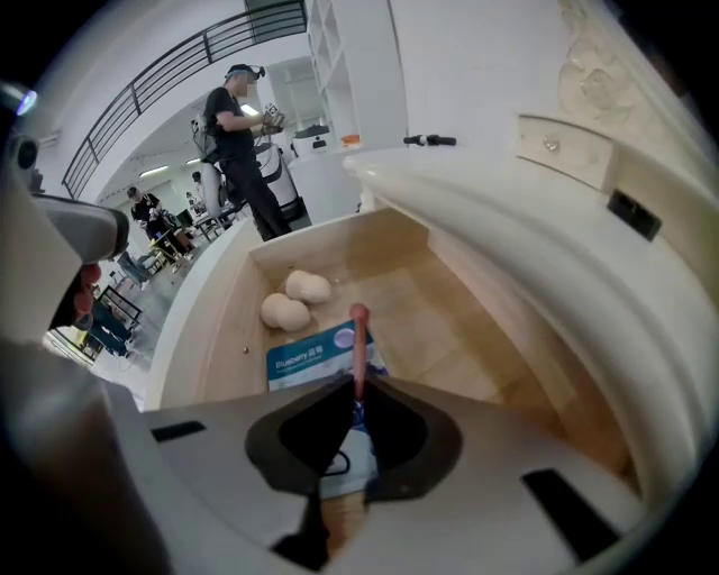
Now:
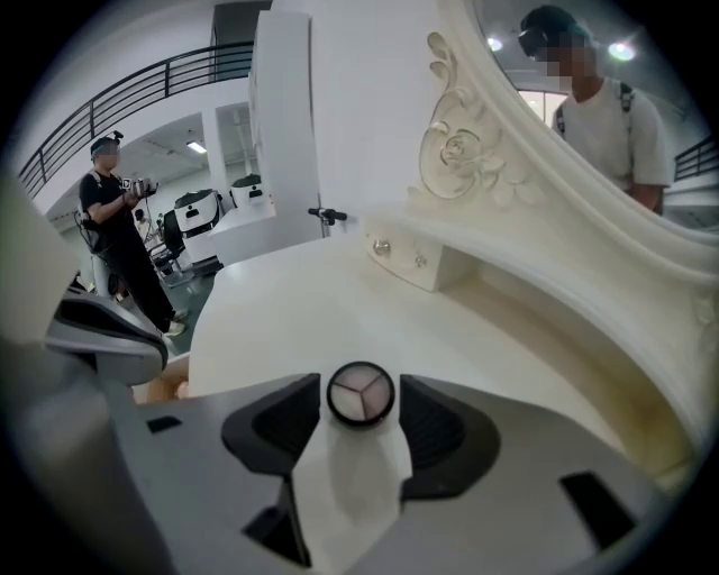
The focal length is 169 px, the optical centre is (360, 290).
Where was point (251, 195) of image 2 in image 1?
[314, 146]
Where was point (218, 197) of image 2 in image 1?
[279, 150]
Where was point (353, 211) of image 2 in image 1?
[460, 136]
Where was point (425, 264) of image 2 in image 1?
[596, 161]
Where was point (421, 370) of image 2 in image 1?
out of view
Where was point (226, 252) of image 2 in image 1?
[306, 185]
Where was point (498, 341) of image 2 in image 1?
out of view
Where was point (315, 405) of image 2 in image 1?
on the gripper
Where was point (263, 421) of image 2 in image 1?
on the gripper
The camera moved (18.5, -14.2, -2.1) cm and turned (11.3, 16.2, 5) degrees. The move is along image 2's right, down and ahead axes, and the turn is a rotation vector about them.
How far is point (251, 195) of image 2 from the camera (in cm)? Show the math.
Match in image 1: (314, 146)
Lens distortion: too large to triangulate
Depth by eye ≈ 168.4 cm
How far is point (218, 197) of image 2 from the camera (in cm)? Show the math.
Match in image 1: (279, 150)
Lens distortion: too large to triangulate
Depth by eye ≈ 169.4 cm
